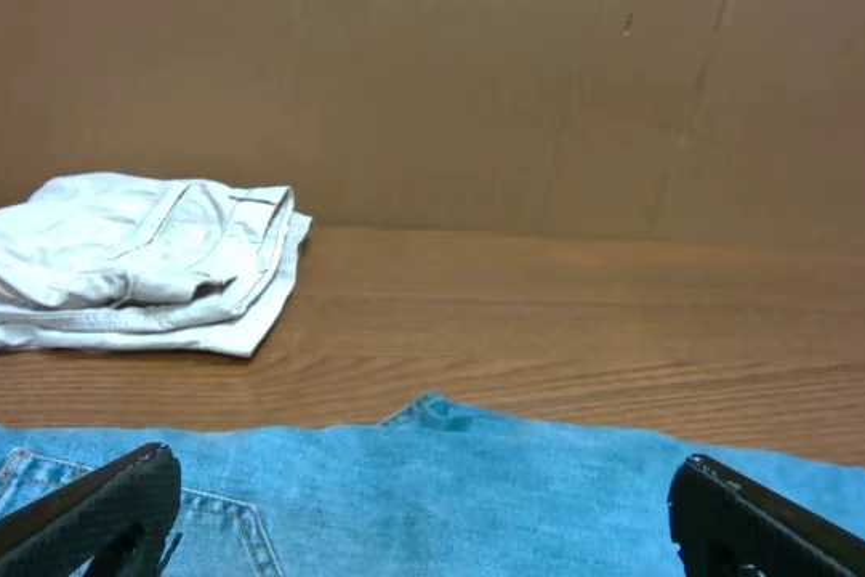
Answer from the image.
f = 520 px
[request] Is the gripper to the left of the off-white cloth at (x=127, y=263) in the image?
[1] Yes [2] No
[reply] 2
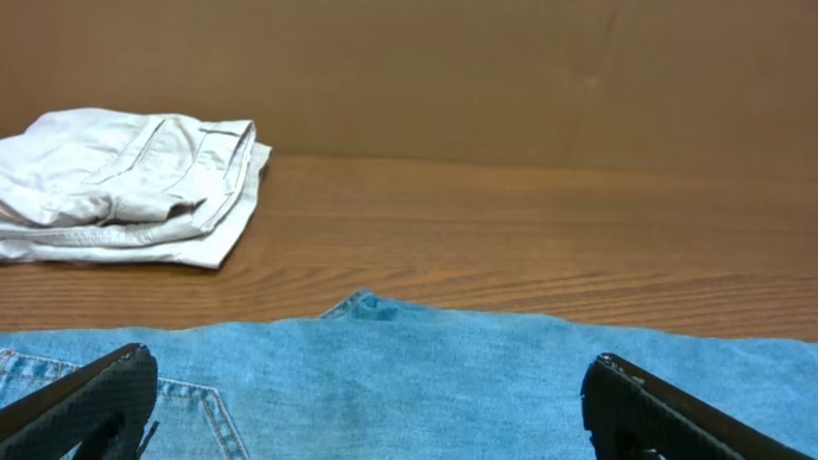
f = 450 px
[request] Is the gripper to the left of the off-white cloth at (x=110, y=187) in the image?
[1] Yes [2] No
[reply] 2
